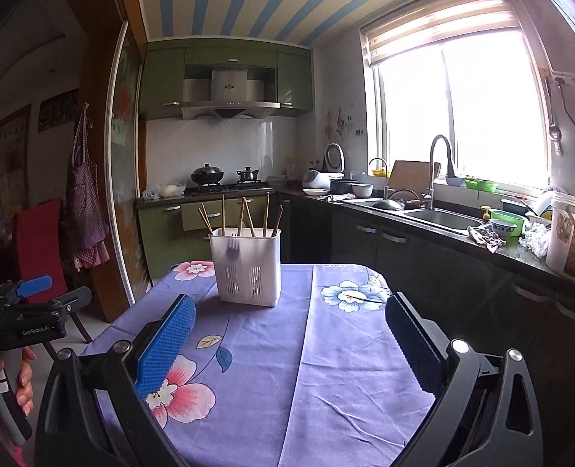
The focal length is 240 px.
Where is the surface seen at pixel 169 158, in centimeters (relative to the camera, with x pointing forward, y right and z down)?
(220.2, -126.8, -79.9)

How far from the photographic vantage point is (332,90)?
6.698 feet

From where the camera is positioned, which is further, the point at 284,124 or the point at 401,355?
the point at 284,124

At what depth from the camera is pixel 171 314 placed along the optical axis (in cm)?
9.1

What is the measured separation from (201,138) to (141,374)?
8.621 ft

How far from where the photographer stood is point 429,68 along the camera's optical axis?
3.782ft

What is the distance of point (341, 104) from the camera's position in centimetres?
195.9

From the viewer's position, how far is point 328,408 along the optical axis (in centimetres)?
24.7

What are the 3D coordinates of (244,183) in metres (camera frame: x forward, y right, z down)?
(2.356, -0.437, -0.513)

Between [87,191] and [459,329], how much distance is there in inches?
78.39

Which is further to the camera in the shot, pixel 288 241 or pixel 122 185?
pixel 288 241

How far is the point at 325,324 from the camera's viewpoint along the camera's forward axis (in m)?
0.43

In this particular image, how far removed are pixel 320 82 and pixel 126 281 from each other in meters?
2.59

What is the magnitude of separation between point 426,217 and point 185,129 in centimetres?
238.6

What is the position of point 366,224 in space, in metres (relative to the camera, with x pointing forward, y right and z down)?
(1.112, 0.387, -0.045)

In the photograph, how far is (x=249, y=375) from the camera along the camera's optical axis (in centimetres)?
31.0

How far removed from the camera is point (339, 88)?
1.94 metres

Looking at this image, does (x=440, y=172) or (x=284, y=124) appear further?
(x=284, y=124)

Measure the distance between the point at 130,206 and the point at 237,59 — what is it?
5.682 ft

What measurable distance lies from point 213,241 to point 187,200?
158.6 cm

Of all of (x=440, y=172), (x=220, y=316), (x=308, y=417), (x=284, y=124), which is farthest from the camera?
(x=284, y=124)

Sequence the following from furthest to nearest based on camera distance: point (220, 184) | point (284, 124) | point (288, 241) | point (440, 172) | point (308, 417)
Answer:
point (284, 124)
point (220, 184)
point (288, 241)
point (440, 172)
point (308, 417)

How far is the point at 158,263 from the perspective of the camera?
75.96 inches
